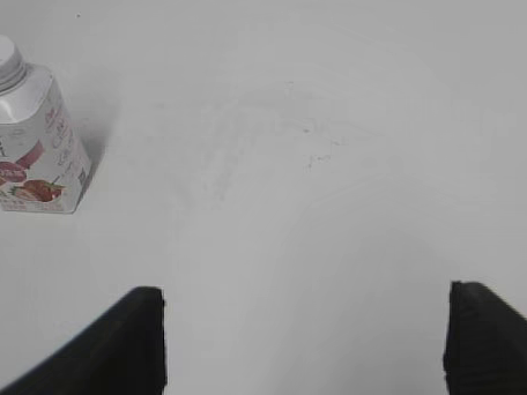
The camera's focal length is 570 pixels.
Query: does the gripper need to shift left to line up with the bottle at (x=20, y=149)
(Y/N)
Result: Y
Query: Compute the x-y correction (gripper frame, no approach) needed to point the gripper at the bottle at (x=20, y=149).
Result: Move the gripper 178 millimetres to the left and 43 millimetres down.
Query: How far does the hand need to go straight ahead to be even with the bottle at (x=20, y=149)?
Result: I'd say 250 millimetres.
